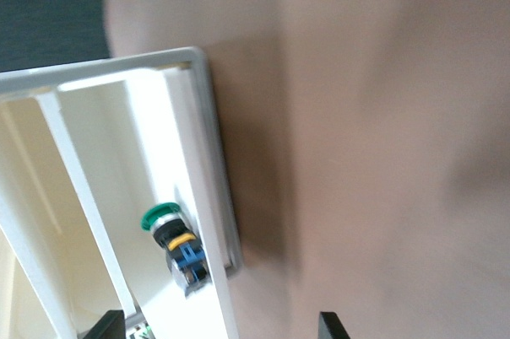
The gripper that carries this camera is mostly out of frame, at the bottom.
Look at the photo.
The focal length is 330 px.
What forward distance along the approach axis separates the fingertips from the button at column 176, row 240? 19 cm.
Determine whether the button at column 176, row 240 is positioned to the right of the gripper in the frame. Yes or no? No
